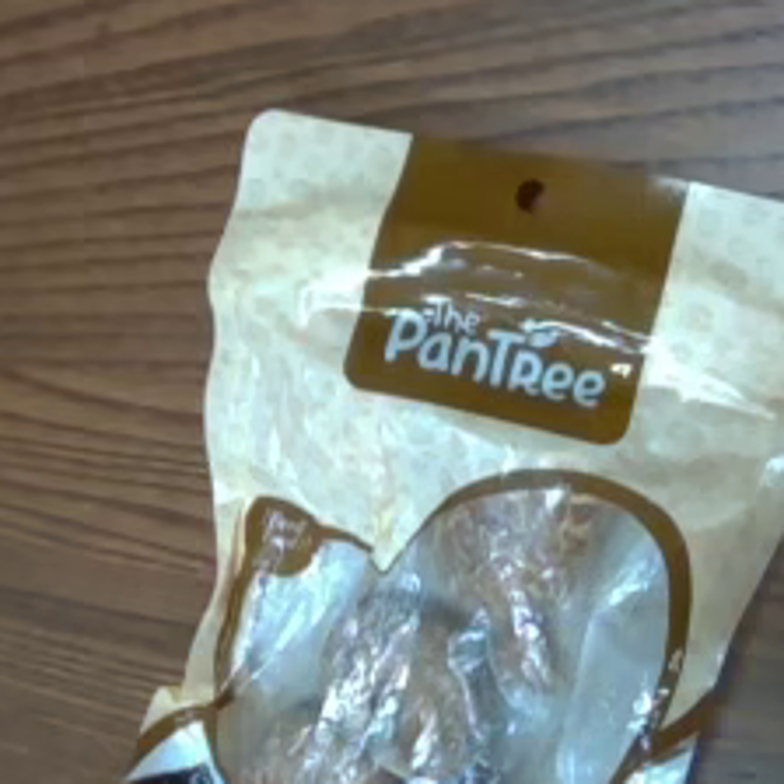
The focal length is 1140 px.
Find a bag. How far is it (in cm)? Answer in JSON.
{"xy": [526, 365], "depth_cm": 27.2}
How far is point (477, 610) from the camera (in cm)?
28.8
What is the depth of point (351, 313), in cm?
28.0
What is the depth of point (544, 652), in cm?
28.5
